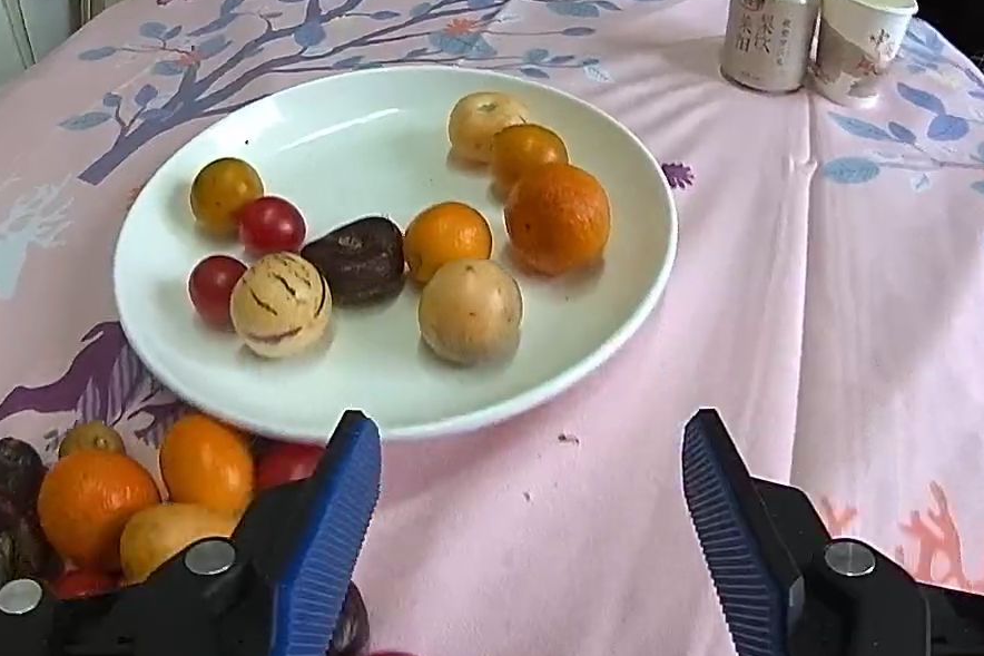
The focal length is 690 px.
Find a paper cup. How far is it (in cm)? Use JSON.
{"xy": [866, 13], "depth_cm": 40.3}
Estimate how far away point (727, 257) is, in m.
0.328
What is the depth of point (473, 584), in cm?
20.3
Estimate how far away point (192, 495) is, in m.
0.196
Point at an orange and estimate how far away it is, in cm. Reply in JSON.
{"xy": [558, 209], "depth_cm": 28.2}
